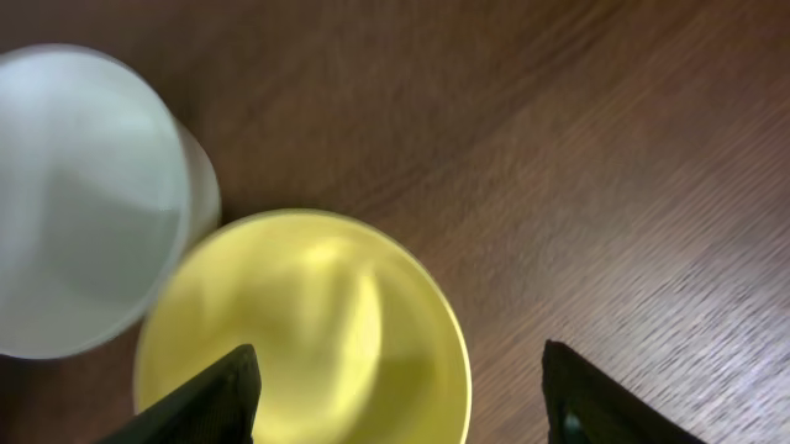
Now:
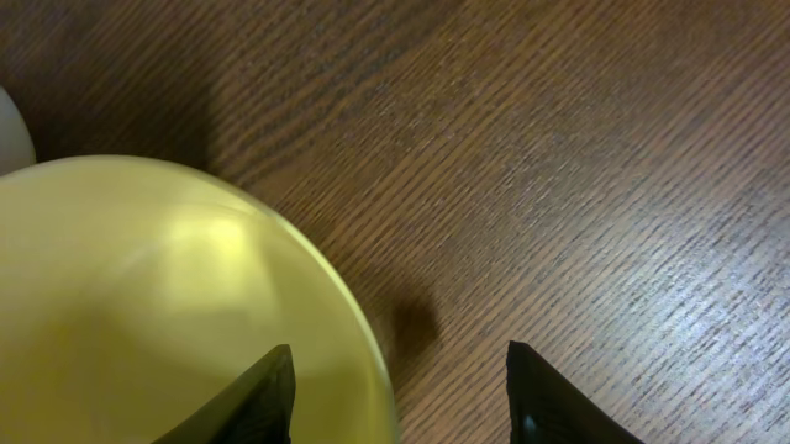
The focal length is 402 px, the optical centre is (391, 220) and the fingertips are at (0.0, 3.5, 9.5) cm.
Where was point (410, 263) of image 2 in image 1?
[468, 289]
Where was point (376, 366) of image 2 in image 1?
[461, 360]
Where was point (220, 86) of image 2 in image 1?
[345, 159]
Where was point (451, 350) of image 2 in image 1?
[492, 350]
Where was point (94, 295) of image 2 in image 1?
[254, 293]
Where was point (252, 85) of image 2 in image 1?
[368, 160]
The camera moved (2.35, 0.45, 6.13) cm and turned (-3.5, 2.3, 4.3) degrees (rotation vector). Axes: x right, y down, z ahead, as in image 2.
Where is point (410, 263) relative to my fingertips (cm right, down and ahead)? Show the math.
Match in image 1: (468, 289)
Lens distortion: small
With the camera's turn undone = (468, 289) rotated by (3.5, -2.3, -4.3) degrees = (455, 258)
Disparity in x = 455 - 410 = 45 px
Pixels from centre = 455 - 391 = 64 px
Depth = (focal length * move right - pixels from centre * move ahead) / disparity = (402 * 2.35 - 64 * 6.13) / 45 = (944.7 - 392.32) / 45 = 552.38 / 45 = 12.3 cm
Right of the camera = (x - centre x) * depth / focal length = (410 - 391) * 12.3 / 402 = 0.6 cm
Down from the camera = (y - centre y) * depth / focal length = (263 - 220) * 12.3 / 402 = 1.3 cm
Offset = (right, down, depth) - fingertips = (0.6, 1.3, 12.3) - (0.0, 3.5, 9.5) = (0.6, -2.2, 2.8) cm
Would closing now pinch that exact spot? no
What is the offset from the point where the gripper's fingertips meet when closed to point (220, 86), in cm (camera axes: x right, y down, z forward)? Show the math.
Match in image 1: (345, 159)
Lens distortion: small
With the camera's turn undone = (345, 159) rotated by (3.5, -2.3, -4.3) degrees = (323, 138)
Disparity in x = 323 - 220 = 103 px
Pixels from centre = 323 - 391 = -68 px
Depth = (focal length * move right - pixels from centre * move ahead) / disparity = (402 * 2.35 - (-68) * 6.13) / 103 = (944.7 - (-416.84)) / 103 = 1361.54 / 103 = 13.2 cm
Right of the camera = (x - centre x) * depth / focal length = (220 - 391) * 13.2 / 402 = -5.6 cm
Down from the camera = (y - centre y) * depth / focal length = (86 - 220) * 13.2 / 402 = -4.4 cm
Offset = (right, down, depth) - fingertips = (-5.6, -4.4, 13.2) - (0.0, 3.5, 9.5) = (-5.6, -7.9, 3.7) cm
Would closing now pinch that exact spot? no
